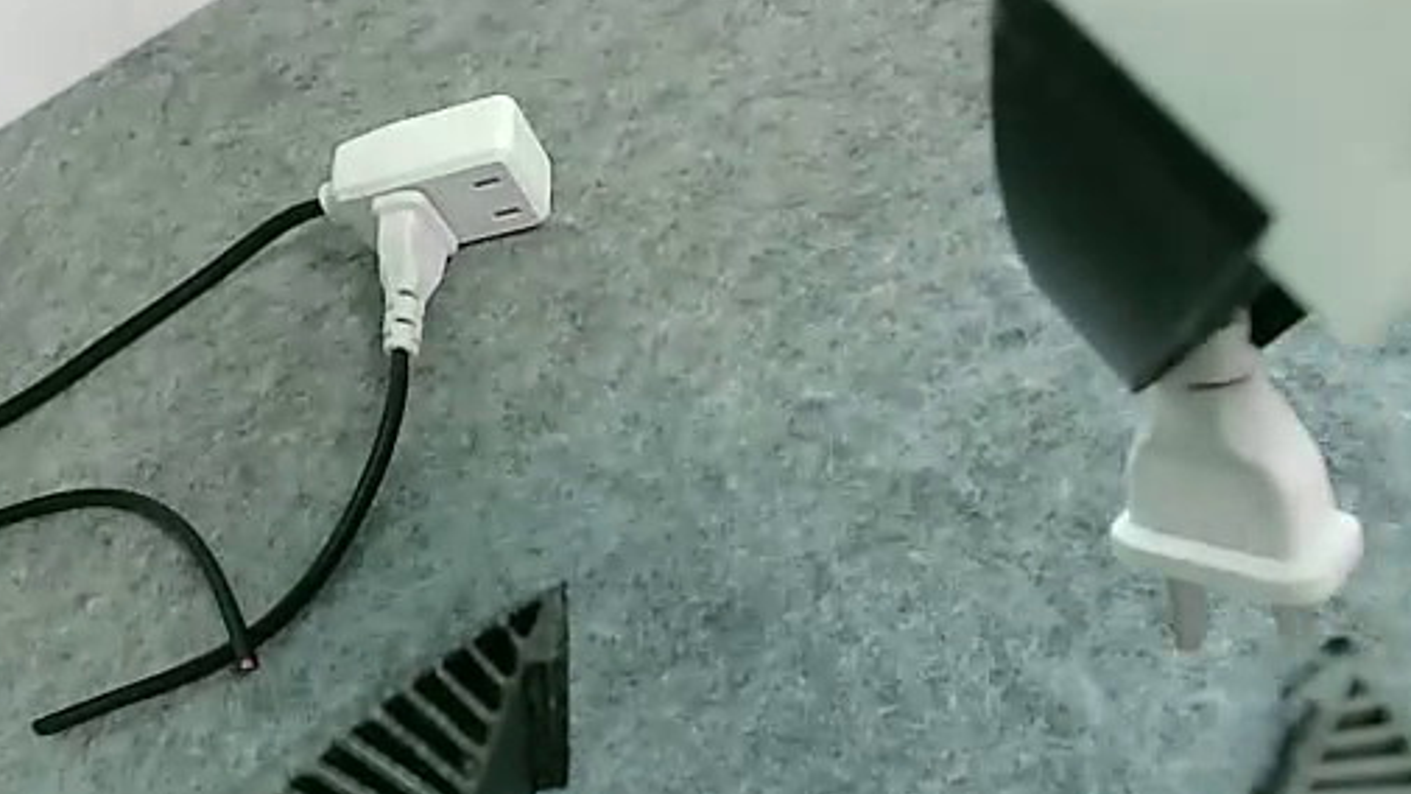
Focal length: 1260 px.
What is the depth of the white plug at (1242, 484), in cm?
12.8
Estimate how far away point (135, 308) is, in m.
0.35
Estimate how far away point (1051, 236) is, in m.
0.10
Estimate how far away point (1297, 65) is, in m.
0.07
